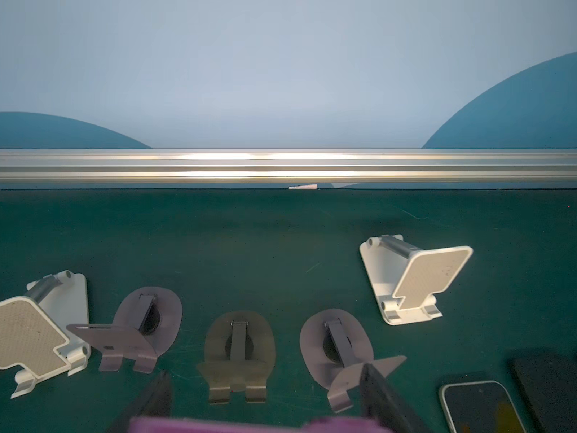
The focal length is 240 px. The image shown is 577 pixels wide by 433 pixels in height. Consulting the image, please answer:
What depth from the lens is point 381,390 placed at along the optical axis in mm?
75

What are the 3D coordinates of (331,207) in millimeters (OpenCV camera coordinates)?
(65, -10, 395)

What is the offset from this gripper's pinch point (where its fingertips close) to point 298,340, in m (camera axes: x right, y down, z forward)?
(0.022, 0.078, 0.191)

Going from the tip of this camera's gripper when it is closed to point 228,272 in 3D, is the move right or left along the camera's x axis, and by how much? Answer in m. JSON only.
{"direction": "left", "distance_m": 0.071}

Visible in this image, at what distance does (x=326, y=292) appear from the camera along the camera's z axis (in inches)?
12.45

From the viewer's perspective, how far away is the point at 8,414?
0.202m

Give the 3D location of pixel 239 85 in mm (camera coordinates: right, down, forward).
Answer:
(-58, -138, 286)

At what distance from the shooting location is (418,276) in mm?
265

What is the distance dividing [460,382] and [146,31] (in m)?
0.474

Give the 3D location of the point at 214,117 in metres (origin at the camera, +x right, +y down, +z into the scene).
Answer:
(-0.096, -0.115, 0.310)

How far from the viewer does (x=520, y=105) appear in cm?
34.8

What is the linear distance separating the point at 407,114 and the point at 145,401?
37.7cm

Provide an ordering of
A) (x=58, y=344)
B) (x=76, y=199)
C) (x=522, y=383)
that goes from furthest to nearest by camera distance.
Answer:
(x=76, y=199), (x=522, y=383), (x=58, y=344)

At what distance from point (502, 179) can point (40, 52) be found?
1.819 feet

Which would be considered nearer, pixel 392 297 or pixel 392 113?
pixel 392 297

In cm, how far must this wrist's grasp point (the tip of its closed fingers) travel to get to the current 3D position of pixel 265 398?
19.3

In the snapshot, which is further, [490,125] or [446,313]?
[490,125]

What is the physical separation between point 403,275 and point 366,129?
7.39 inches

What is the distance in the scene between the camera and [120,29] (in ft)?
0.767

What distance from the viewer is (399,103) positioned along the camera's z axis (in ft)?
1.078

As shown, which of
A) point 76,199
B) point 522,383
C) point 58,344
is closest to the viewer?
point 58,344

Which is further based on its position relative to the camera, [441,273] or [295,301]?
[295,301]

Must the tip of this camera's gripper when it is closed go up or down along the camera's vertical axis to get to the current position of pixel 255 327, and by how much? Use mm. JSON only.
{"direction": "down", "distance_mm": 67}

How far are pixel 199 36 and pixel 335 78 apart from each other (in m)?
0.149

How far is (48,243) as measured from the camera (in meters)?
0.310

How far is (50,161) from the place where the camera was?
274 millimetres

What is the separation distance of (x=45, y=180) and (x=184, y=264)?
0.636 feet
